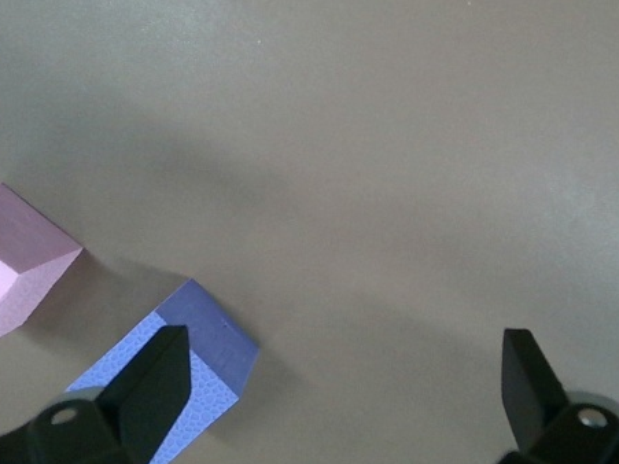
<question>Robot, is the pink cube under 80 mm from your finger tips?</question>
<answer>no</answer>
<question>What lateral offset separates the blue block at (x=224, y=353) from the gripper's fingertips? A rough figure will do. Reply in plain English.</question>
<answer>Close to 71 mm left.</answer>
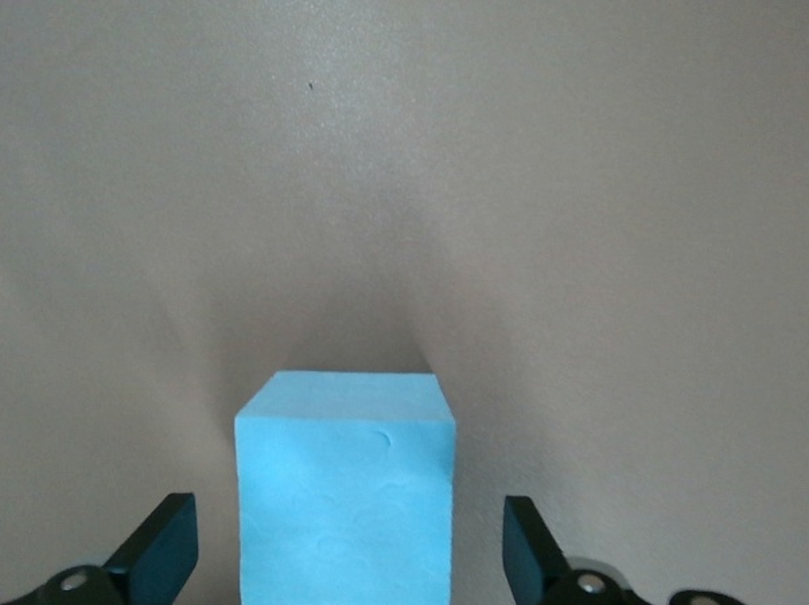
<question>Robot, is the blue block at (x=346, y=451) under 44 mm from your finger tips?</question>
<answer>yes</answer>
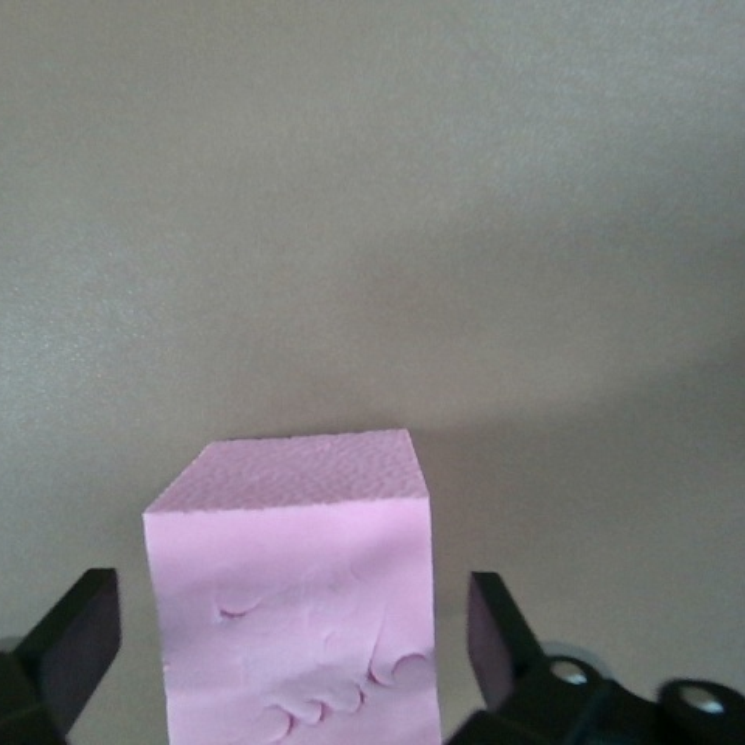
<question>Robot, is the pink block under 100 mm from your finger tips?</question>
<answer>yes</answer>
